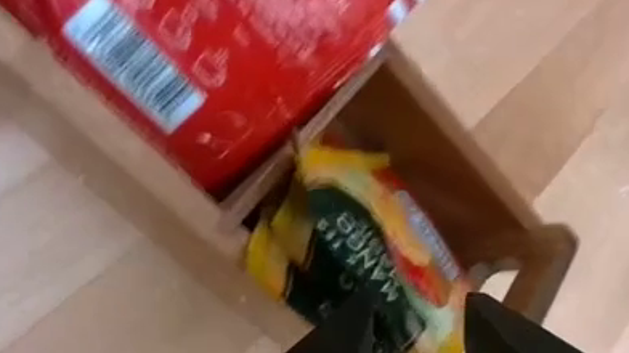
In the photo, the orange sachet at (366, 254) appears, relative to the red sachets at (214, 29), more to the right.
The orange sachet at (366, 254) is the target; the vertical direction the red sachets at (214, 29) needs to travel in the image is down.
